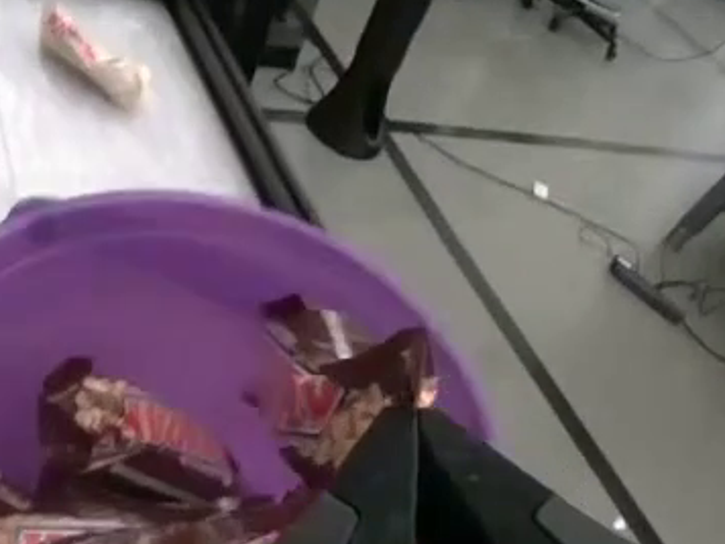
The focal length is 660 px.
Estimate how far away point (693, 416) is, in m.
1.877
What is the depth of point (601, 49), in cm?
369.6
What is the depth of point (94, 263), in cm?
18.9
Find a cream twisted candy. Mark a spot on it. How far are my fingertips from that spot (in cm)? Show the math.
Where the fingertips would meet: at (420, 434), depth: about 10.9 cm
Cream twisted candy: at (119, 76), depth: about 38.5 cm
Forward = object depth - fingertip depth = 38.5 - 10.9 = 27.6 cm
Right of the fingertips: about -14.9 cm
Down from the fingertips: about -16.2 cm
Straight-line distance = sqrt(forward^2 + right^2 + down^2) = sqrt(27.6^2 + (-14.9)^2 + (-16.2)^2) = 35.3 cm
